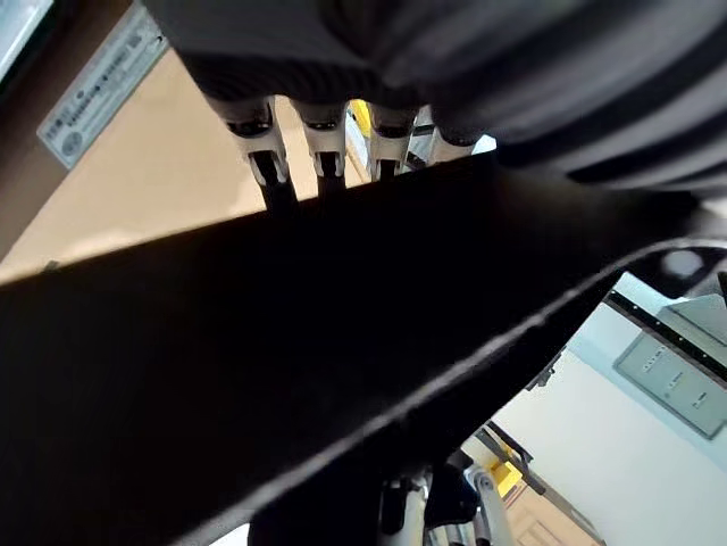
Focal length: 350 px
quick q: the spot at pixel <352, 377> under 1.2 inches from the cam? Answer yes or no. No.
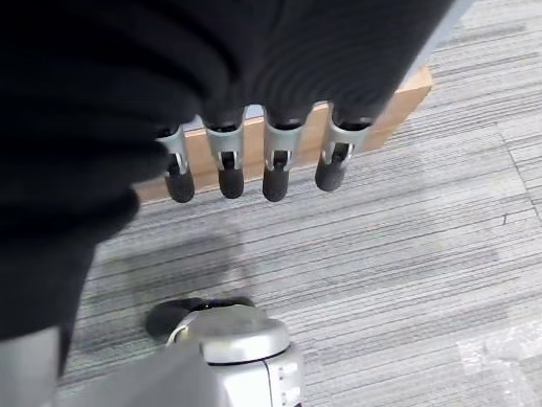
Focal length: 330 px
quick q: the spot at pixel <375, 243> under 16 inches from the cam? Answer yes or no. No.
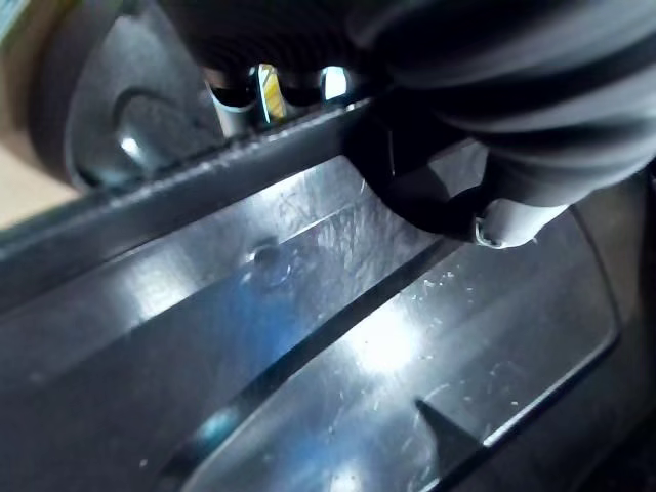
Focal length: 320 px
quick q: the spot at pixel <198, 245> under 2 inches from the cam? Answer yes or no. No.
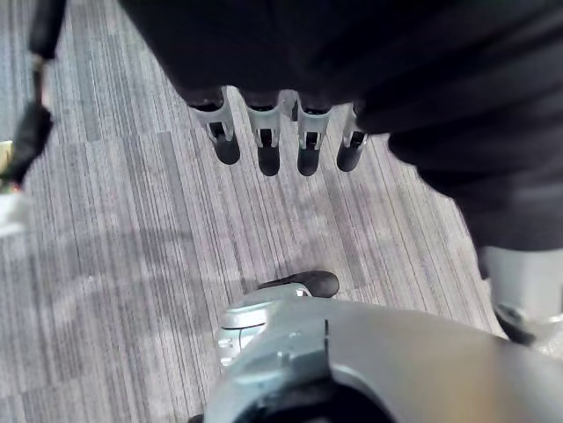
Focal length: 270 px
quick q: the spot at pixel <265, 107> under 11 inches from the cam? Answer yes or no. Yes.
